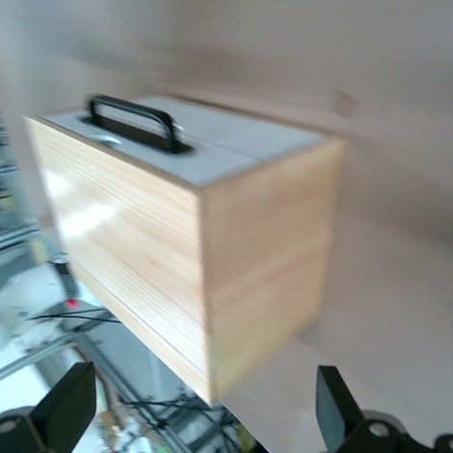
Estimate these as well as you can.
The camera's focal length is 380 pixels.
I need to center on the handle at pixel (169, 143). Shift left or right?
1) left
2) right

1

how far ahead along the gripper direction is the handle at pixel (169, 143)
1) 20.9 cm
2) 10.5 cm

1

